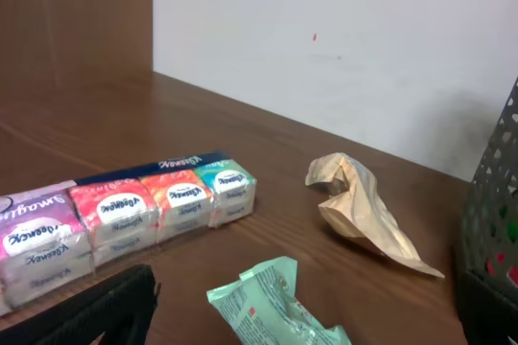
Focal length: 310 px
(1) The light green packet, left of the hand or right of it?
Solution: left
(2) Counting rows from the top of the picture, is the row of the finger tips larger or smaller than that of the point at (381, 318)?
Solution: smaller
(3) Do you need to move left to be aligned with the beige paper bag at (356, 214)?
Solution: no
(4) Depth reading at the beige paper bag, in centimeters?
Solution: 34.3 cm
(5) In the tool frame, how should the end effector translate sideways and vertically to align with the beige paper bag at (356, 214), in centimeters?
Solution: 5.5 cm to the right, 11.9 cm down
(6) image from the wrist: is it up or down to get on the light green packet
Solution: down
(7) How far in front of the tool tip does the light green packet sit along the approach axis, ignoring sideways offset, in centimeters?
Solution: 9.7 cm
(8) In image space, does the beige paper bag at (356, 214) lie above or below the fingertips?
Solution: above
